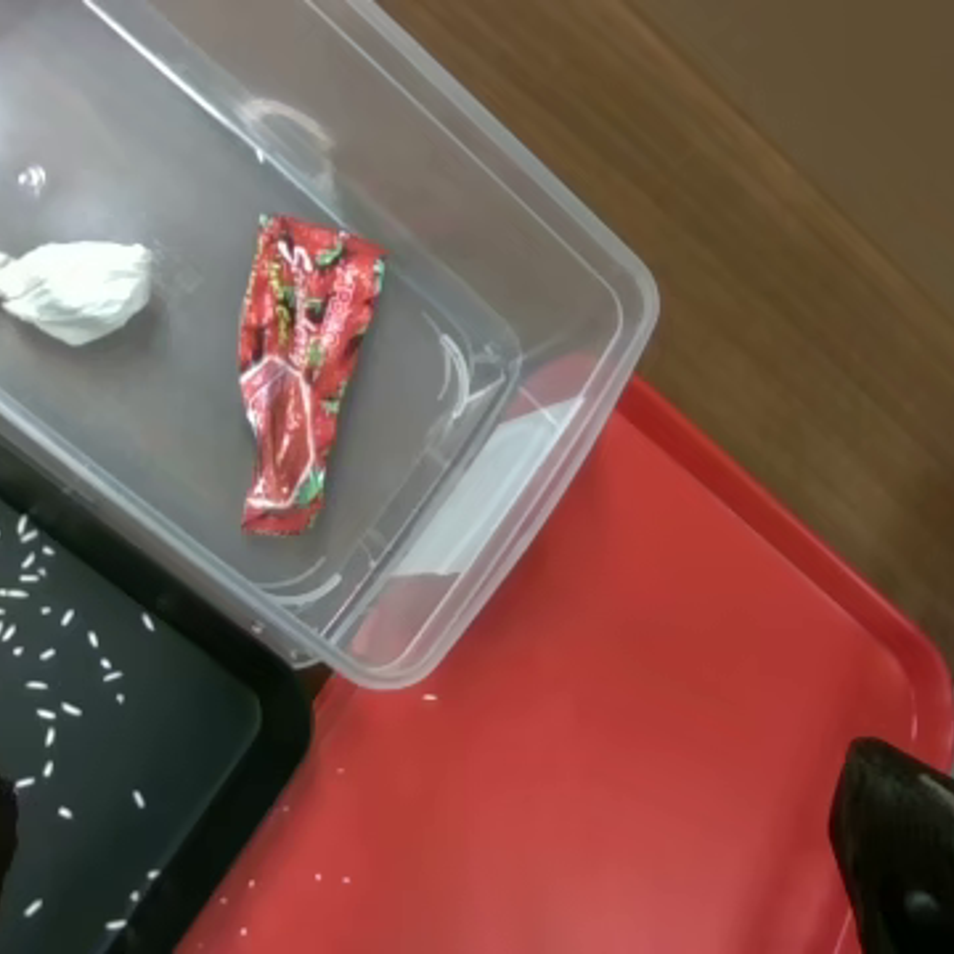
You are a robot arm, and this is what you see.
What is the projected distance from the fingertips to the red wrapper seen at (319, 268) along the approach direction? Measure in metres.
~0.295 metres
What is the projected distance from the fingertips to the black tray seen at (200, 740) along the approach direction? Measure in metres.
~0.173 metres
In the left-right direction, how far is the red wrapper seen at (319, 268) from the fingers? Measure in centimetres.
4.4 centimetres left
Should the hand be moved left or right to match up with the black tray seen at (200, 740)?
Left
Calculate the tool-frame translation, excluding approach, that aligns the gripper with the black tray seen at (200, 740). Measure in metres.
0.082 metres left, 0.155 metres down
